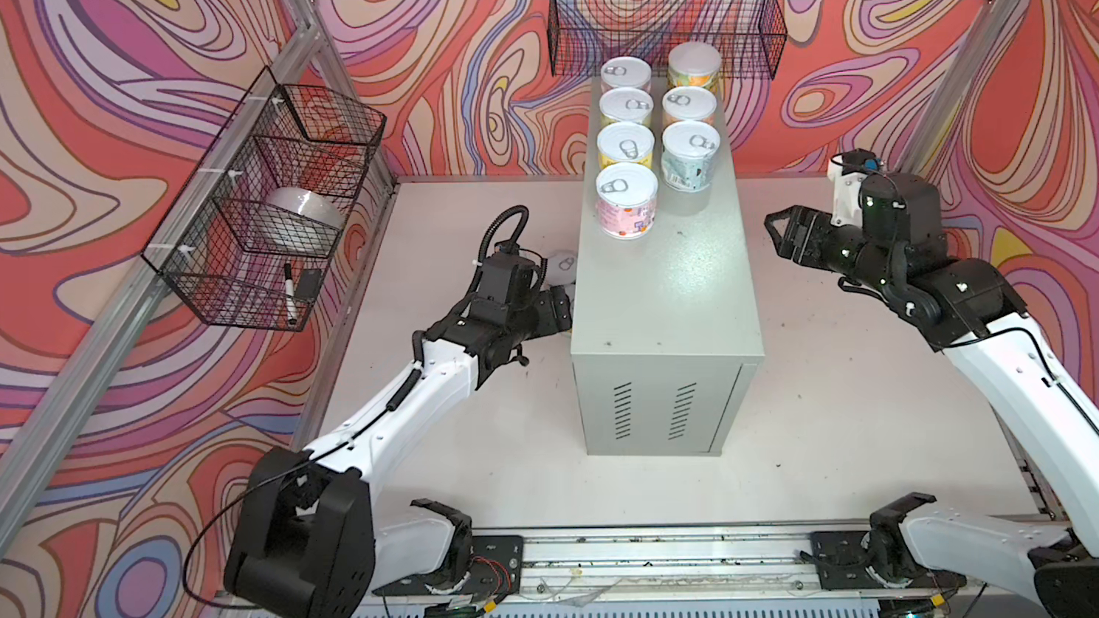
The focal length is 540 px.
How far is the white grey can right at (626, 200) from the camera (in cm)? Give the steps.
Physical size ~ 7.3 cm
Endpoints: (596, 200), (657, 200)
Size in the image = 657 - 596 = 61 px
Distance = focal length * physical size / size in the image = 540 * 7.3 / 61 = 64.6 cm
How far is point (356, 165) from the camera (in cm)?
80.9
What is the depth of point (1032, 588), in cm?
46.0
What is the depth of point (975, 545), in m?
0.546
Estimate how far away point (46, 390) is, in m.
0.520
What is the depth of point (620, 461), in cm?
84.3
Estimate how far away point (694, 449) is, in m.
0.828
